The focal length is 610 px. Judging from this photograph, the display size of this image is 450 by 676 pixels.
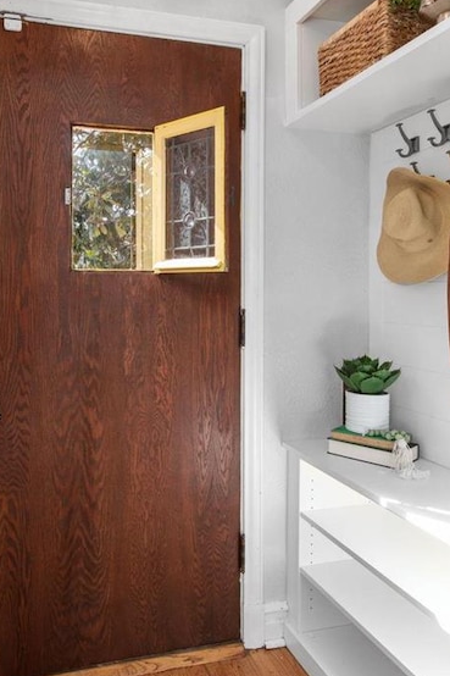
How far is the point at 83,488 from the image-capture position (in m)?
1.98

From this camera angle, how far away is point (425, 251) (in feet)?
6.35

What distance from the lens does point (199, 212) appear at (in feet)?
6.49

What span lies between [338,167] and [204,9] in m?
0.74

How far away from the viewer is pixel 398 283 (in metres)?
2.15

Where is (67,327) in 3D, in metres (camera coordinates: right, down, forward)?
(-0.51, -0.04, 1.92)

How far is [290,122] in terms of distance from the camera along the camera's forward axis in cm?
213

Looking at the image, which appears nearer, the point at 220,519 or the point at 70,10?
the point at 70,10

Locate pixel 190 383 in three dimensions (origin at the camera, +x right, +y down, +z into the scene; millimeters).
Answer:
(-122, 153, 2101)

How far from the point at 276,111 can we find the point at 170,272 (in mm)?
720

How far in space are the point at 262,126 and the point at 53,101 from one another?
28.8 inches

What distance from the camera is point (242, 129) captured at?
2.12 metres

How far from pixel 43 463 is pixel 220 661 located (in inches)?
36.1

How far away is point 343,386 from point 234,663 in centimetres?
102

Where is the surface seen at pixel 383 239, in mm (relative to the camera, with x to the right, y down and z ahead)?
(529, -336, 2083)

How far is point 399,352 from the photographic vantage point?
219 cm

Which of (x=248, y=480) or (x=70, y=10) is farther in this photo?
(x=248, y=480)

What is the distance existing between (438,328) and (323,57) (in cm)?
96

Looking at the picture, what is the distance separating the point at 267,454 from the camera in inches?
87.4

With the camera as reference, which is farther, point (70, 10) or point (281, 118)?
point (281, 118)

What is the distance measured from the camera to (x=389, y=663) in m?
2.08
